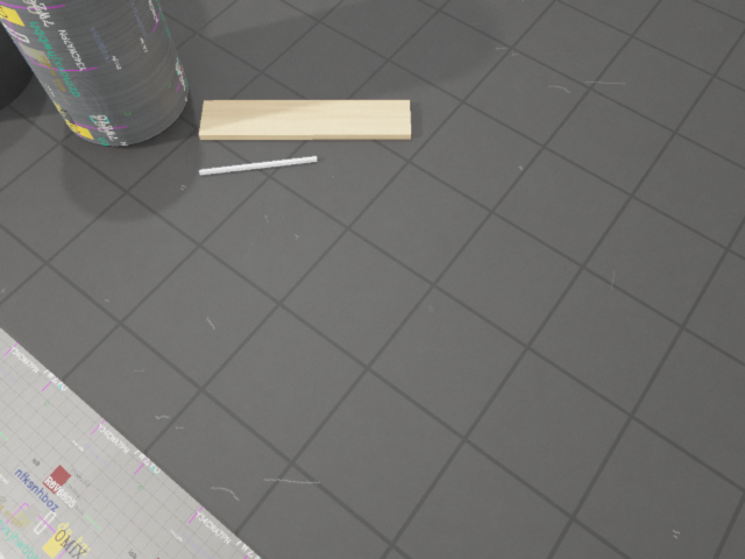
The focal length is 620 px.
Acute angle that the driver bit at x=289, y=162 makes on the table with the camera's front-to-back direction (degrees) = 81
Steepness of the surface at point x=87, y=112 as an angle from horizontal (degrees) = 90
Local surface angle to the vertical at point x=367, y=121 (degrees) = 90
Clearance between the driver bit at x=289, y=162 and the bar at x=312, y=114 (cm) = 1.4
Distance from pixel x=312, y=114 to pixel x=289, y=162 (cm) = 3.6
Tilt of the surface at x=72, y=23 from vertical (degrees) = 0
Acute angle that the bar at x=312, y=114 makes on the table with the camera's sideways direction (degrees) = 0
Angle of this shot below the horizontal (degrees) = 63
